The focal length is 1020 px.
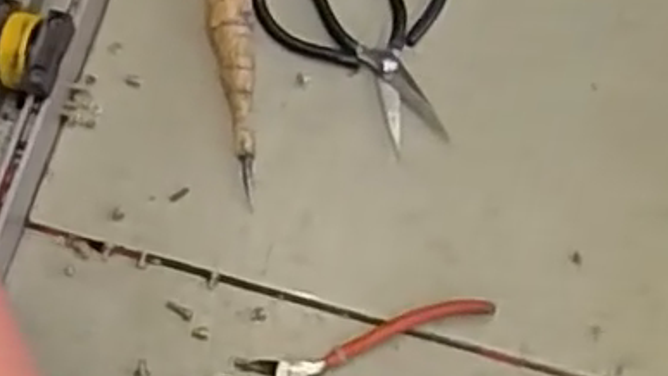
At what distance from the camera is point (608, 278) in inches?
25.35

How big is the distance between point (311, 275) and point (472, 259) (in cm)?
9.8

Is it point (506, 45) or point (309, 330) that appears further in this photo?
point (506, 45)

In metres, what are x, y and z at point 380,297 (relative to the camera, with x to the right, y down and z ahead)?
(0.028, 0.067, 0.629)

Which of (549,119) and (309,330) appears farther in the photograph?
(549,119)

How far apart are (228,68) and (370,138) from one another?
0.334 feet

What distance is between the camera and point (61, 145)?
2.096ft

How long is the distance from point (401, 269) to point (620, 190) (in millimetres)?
149

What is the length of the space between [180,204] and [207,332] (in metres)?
0.084

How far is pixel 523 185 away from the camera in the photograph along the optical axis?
65.9 centimetres

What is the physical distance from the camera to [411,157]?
662 mm

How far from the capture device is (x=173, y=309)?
622 millimetres

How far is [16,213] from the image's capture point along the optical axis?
629 millimetres

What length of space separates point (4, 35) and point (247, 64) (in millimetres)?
154

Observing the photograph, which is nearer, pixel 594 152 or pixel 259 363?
pixel 259 363

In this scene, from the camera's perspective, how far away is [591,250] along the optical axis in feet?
2.127

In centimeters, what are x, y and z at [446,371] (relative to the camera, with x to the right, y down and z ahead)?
(6.6, 11.0, 62.0)

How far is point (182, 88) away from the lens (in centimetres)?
67.4

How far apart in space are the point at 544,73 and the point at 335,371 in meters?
0.245

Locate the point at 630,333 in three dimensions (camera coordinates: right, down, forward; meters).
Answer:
(0.177, 0.088, 0.636)

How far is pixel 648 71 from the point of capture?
0.706 metres
